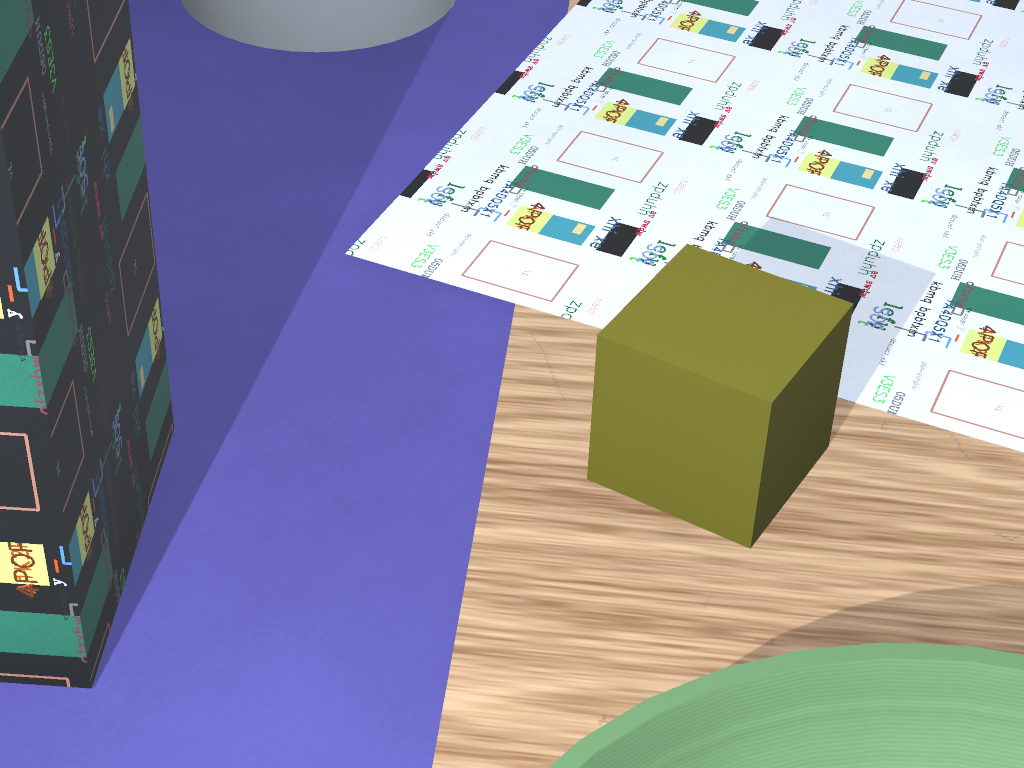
The distance from the camera to point [806, 746] comes out to 27.3 centimetres.
From where the picture was taken, the block at [716, 392] is about 32.8 centimetres away.
Of point [820, 352] and point [931, 257], the shallower in depth is point [820, 352].
The straight-line distance between point [955, 156] and the block at [716, 392] is 15.0 centimetres.
The direct distance between point [337, 755] and point [991, 410] works out to 15.1 centimetres.
